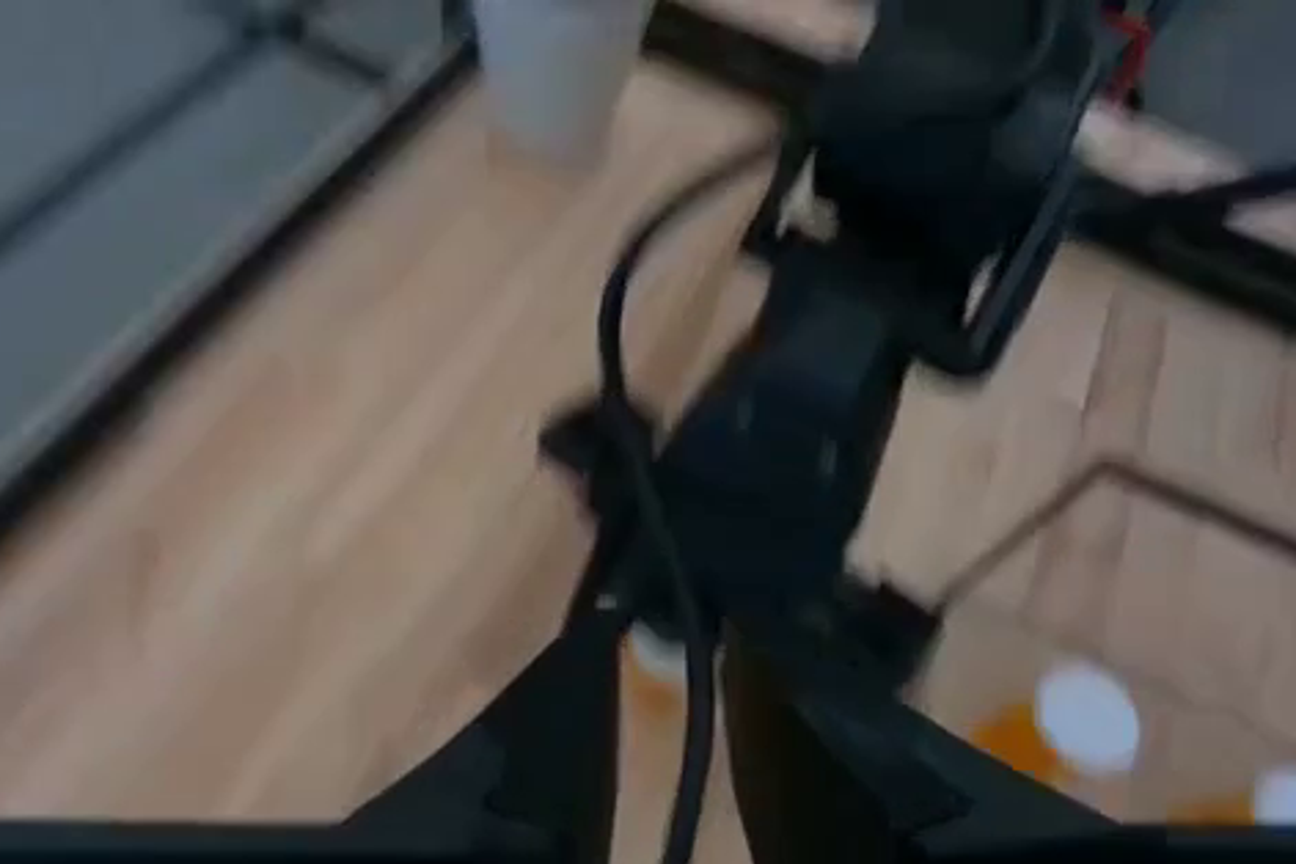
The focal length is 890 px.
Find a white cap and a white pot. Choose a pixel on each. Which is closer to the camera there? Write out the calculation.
White cap: pixel (1085, 716), depth ≈ 38.6 cm
White pot: pixel (559, 45), depth ≈ 58.2 cm
Compare the depths: 38.6 < 58.2
Answer: white cap
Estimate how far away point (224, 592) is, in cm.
47.8
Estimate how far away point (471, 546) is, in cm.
51.1
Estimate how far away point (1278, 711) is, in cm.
52.9
